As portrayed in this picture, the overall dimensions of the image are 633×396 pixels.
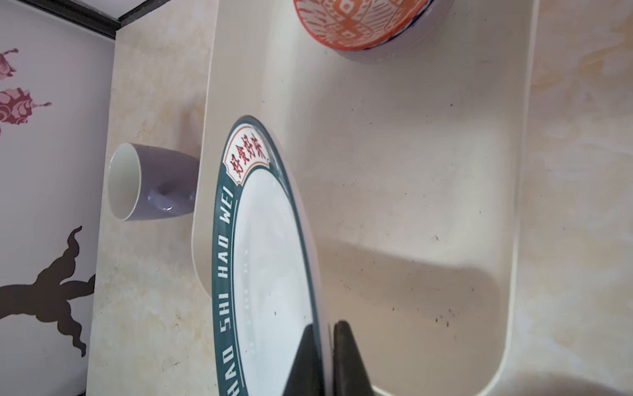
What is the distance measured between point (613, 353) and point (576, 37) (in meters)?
0.183

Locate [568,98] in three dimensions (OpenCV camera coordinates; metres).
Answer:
(0.165, -0.061, 0.174)

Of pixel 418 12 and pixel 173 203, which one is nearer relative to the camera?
pixel 418 12

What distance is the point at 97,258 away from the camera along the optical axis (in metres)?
0.585

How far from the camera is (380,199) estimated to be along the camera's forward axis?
246 mm

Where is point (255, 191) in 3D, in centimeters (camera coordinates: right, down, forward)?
(-3.7, -0.4, 17.8)

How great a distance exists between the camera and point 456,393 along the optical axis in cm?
15.6

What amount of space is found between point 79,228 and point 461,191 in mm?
728

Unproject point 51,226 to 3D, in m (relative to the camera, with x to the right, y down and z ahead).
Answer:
(-0.515, 0.050, 0.587)

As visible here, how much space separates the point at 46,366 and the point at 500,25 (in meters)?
0.885

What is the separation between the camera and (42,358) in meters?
0.599

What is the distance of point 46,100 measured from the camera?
0.557m

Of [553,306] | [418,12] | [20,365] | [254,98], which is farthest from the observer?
[20,365]

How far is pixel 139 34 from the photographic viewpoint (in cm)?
51.9

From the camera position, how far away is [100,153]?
63.3 cm

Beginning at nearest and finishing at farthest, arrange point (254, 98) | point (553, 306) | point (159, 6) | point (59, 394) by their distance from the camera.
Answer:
point (553, 306), point (254, 98), point (159, 6), point (59, 394)

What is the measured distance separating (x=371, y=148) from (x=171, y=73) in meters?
0.371

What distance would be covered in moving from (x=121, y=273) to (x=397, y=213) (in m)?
0.516

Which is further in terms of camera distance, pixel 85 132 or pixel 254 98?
pixel 85 132

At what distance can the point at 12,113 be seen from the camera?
1.719 feet

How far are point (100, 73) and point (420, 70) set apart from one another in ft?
2.256

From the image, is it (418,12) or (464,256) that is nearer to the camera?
(418,12)

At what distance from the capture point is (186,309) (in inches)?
16.34
